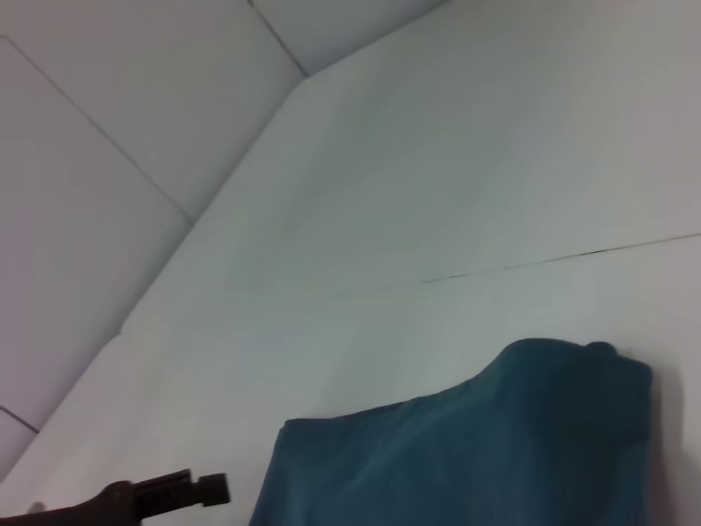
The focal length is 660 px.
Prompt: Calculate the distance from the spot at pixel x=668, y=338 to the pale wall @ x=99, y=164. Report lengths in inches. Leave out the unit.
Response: 32.1

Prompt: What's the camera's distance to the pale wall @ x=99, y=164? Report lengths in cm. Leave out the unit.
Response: 94.8

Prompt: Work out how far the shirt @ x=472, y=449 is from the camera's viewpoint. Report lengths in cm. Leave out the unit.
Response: 33.9

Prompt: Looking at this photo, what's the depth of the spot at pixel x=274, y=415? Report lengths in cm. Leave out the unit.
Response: 53.5

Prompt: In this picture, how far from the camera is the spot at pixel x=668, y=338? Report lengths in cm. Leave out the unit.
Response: 35.4

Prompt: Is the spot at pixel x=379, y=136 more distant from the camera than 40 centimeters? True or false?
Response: true

